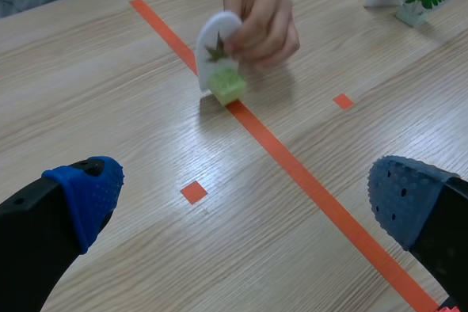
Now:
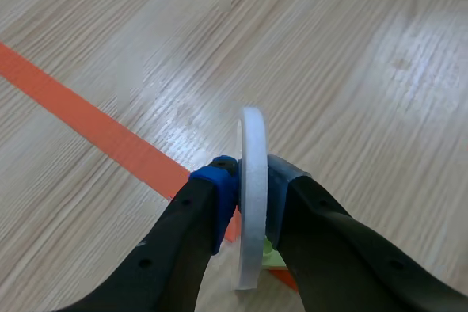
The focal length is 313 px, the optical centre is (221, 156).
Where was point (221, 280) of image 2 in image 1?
[207, 96]
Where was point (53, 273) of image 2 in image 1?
[139, 75]
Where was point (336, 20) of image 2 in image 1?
[299, 28]
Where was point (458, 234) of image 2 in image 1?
[308, 109]
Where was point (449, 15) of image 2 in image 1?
[348, 41]
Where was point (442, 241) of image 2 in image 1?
[300, 109]
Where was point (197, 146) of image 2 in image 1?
hidden
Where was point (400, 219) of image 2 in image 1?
[287, 99]
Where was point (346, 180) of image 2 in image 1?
[272, 81]
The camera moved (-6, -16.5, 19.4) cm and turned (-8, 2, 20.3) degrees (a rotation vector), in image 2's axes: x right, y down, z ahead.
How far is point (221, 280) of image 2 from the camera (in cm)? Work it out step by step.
Match in image 1: (207, 96)
Lens distortion: small
With the camera's turn undone = (207, 96) rotated by (8, -2, -20.3) degrees = (167, 61)
Disparity in y = 61 - 280 = -219 px
Pixels from centre = 61 - 156 = -95 px
Depth = (focal length × move down - pixels from centre × move ahead) / disparity = (313 × (-16.5) - (-95) × 19.4) / (-219) = (-5164.5 - (-1843)) / (-219) = -3321.5 / (-219) = 15.2 cm
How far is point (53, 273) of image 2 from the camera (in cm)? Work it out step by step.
Match in image 1: (139, 75)
Lens distortion: small
With the camera's turn undone = (139, 75) rotated by (8, -2, -20.3) degrees = (92, 64)
Disparity in y = 64 - 273 = -209 px
Pixels from centre = 64 - 156 = -92 px
Depth = (focal length × move down - pixels from centre × move ahead) / disparity = (313 × (-16.5) - (-92) × 19.4) / (-209) = (-5164.5 - (-1784.8)) / (-209) = -3379.7 / (-209) = 16.2 cm
